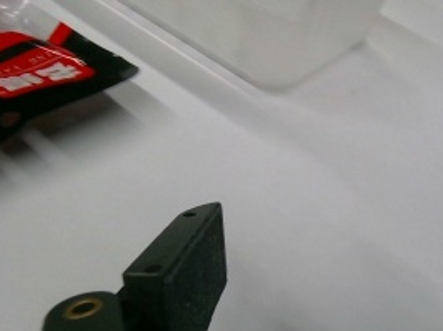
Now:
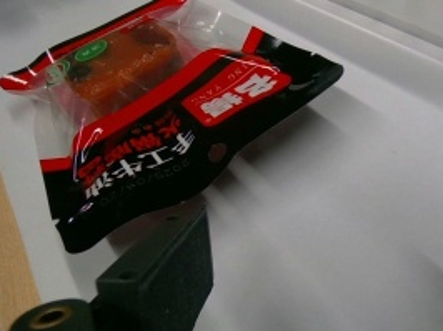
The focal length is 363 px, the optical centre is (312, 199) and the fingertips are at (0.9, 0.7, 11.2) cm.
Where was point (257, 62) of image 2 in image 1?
[62, 53]
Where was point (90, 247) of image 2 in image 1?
out of view
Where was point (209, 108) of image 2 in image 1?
[4, 83]
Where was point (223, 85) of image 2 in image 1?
[23, 67]
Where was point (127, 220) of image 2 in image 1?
out of view
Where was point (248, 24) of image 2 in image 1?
[57, 19]
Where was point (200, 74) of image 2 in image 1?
out of view
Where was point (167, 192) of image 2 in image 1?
out of view
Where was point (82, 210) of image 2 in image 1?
out of view
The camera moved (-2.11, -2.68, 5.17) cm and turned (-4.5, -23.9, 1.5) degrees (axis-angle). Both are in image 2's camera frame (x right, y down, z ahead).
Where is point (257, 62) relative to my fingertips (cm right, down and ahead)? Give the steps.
Match in image 1: (62, 53)
Lens distortion: small, but there's too little parallax to triangulate reliably
Depth by eye ≈ 15.8 cm
Right of the camera = (x - centre x) × depth / focal length = (257 - 312) × 15.8 / 363 = -2.4 cm
Down from the camera = (y - centre y) × depth / focal length = (62 - 199) × 15.8 / 363 = -6.0 cm
From the fingertips = (right, down, depth) - fingertips = (-2.4, -6.0, 15.8) - (0.9, 0.7, 11.2) = (-3.3, -6.7, 4.6) cm
Between the fingers? no
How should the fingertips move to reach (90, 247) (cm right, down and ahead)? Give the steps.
Match in image 1: out of view, so can't triangulate
Depth by eye ≈ 12.5 cm
Right of the camera = (x - centre x) × depth / focal length = (90 - 312) × 12.5 / 363 = -7.6 cm
Down from the camera = (y - centre y) × depth / focal length = (247 - 199) × 12.5 / 363 = 1.7 cm
From the fingertips = (right, down, depth) - fingertips = (-7.6, 1.7, 12.5) - (0.9, 0.7, 11.2) = (-8.5, 1.0, 1.3) cm
Between the fingers? no
